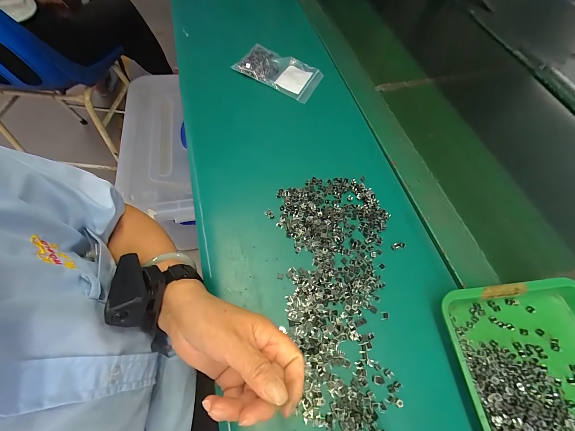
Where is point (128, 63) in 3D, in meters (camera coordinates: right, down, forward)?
(-0.850, -0.812, 1.332)

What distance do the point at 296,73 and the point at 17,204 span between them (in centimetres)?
44.5

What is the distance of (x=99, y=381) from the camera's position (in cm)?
19.2

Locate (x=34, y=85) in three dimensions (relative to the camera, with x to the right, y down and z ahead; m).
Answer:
(-0.795, -0.407, 0.781)

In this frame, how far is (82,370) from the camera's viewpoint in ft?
0.60

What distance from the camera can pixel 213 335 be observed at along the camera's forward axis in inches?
8.02

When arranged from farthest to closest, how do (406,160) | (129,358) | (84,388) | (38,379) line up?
(406,160), (129,358), (84,388), (38,379)

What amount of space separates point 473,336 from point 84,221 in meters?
0.43

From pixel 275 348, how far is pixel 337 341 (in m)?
0.08

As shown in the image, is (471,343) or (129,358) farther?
(471,343)

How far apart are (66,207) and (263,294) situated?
211 millimetres

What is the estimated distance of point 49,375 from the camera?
165 mm

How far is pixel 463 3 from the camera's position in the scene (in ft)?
2.46

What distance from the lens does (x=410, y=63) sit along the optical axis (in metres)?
0.96

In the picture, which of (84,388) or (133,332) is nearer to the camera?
(84,388)

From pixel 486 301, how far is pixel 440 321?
0.224 feet

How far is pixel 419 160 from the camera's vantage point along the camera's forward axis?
0.41 meters

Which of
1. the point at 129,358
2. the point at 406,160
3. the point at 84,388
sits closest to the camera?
the point at 84,388

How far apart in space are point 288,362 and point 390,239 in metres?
0.20

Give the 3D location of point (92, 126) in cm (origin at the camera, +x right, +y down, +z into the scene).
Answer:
(-106.9, -48.6, 136.1)

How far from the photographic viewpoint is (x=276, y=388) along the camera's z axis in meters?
0.20

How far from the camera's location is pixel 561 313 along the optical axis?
0.939 feet
